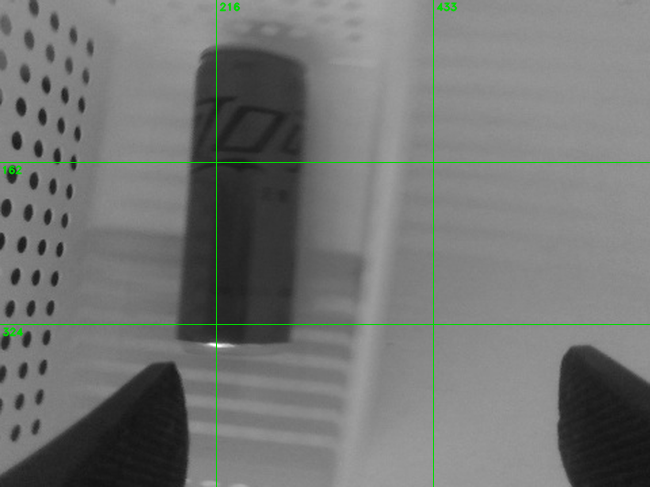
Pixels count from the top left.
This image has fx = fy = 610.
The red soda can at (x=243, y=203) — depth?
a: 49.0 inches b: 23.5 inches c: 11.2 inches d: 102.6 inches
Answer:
c: 11.2 inches
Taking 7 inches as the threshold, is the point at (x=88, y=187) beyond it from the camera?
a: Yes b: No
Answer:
a: Yes
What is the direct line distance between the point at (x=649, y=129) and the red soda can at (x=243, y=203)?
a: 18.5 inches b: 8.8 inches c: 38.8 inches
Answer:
b: 8.8 inches
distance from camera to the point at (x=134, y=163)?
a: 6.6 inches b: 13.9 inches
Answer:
b: 13.9 inches
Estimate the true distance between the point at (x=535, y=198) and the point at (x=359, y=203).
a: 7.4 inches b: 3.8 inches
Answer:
b: 3.8 inches
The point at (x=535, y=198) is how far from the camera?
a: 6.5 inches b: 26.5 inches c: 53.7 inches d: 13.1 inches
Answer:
d: 13.1 inches
